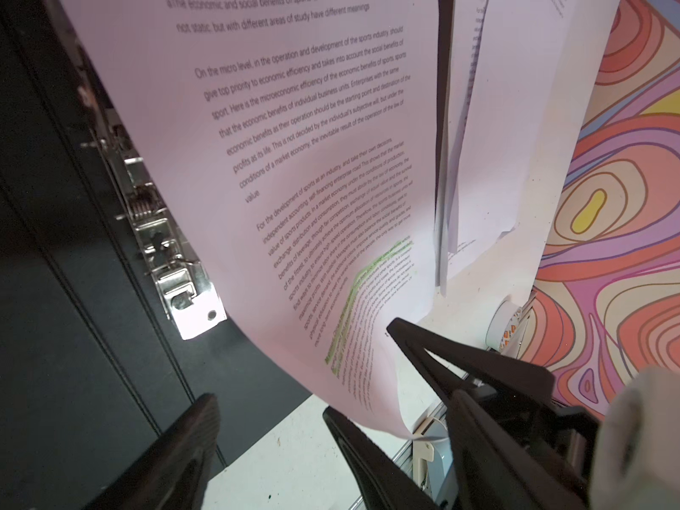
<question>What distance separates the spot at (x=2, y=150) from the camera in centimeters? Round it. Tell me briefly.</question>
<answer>8 centimeters from the camera.</answer>
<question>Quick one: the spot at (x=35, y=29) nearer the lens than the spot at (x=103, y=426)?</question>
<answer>yes</answer>
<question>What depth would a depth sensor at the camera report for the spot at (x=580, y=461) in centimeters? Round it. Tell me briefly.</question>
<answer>Approximately 13 centimeters.</answer>
